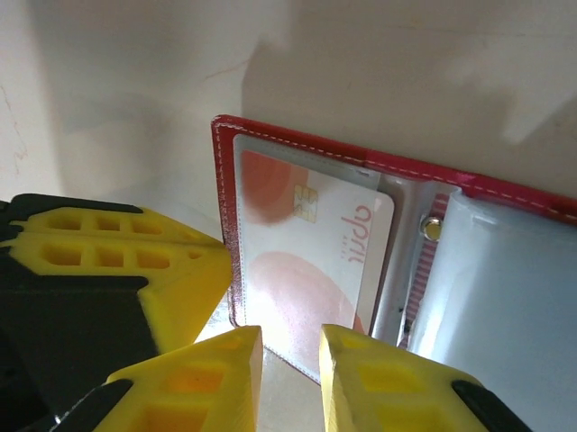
What's the distance from the claw tips to the loose sleeves near x=505, y=297 (cm)? Tell me briefly. Looks like 5.2 centimetres.
